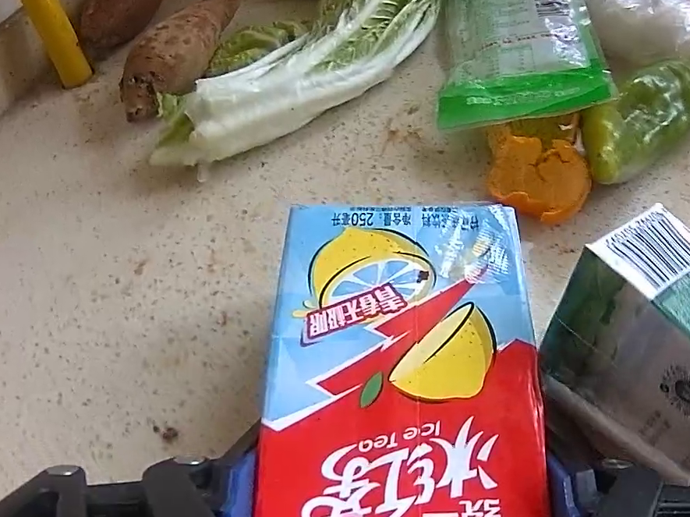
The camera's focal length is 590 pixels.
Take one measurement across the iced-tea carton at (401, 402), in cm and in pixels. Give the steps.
Actual span ≈ 6.1 cm
Edge pixels: (264, 403), (540, 402)
Apparent span = √((540 − 264)² + (403 − 402)²) = 276 px
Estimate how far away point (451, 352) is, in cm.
13.0
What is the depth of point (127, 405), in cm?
16.9
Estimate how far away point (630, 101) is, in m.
0.214
